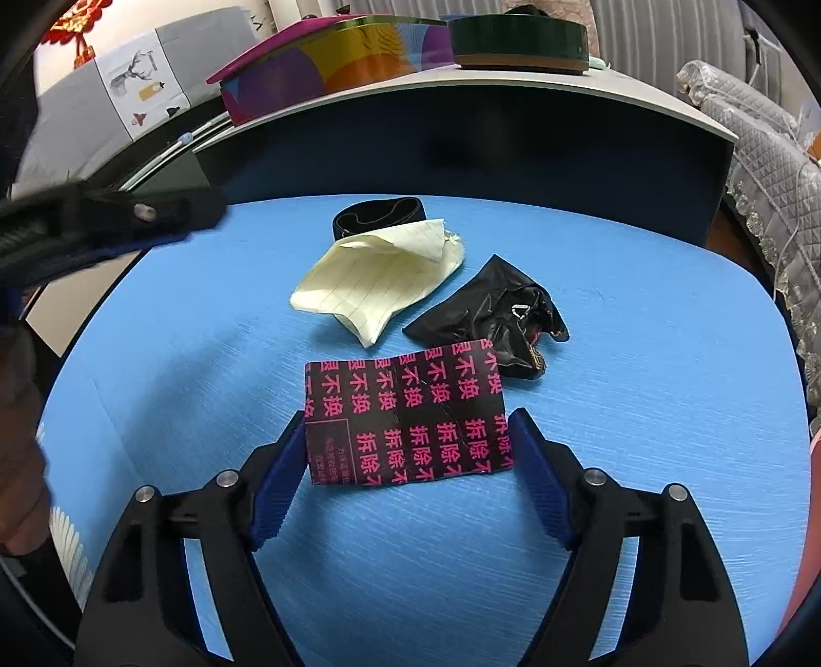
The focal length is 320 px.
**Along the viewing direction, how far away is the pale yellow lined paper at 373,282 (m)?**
The depth is 0.153 metres.

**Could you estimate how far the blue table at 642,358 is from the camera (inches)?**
It's roughly 4.8 inches from the lens.

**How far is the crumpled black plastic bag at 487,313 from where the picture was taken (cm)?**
About 13.3 centimetres.

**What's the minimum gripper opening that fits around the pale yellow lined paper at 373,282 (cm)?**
Around 4.7 centimetres across.

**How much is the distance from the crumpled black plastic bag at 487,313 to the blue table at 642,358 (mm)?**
I'd say 83 millimetres.

